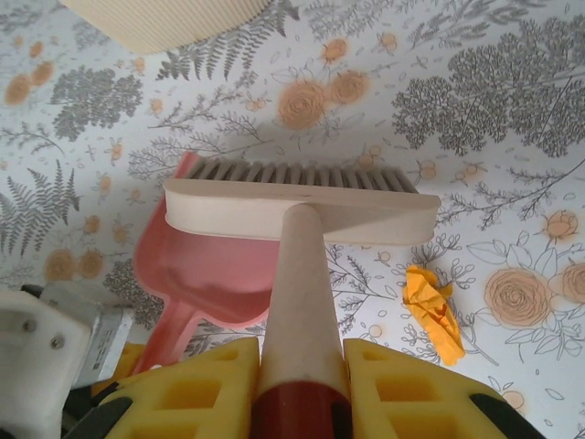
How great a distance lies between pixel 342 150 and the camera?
29.1cm

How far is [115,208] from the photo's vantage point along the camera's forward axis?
0.35m

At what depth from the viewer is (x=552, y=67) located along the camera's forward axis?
0.835 ft

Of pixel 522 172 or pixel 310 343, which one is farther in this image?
pixel 522 172

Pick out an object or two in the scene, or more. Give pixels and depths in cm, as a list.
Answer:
- orange scrap (438, 310): 22.9 cm
- cream brush (302, 206): 18.3 cm

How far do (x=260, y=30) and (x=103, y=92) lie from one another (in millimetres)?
186

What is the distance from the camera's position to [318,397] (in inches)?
2.87

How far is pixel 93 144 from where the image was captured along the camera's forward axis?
0.38 meters

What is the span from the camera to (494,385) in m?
0.23

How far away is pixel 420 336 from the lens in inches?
9.82

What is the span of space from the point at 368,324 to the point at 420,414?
20.8 centimetres

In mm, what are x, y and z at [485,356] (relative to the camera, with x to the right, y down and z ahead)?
(127, 91, 236)

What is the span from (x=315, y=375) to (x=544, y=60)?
0.961ft

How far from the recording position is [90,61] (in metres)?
0.40

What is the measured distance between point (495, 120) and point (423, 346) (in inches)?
6.76

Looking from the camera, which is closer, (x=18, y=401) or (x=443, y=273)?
(x=18, y=401)

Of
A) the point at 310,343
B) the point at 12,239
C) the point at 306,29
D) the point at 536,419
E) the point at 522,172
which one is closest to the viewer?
the point at 310,343

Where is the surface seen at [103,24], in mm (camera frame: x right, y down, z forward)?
(-180, -183, 332)
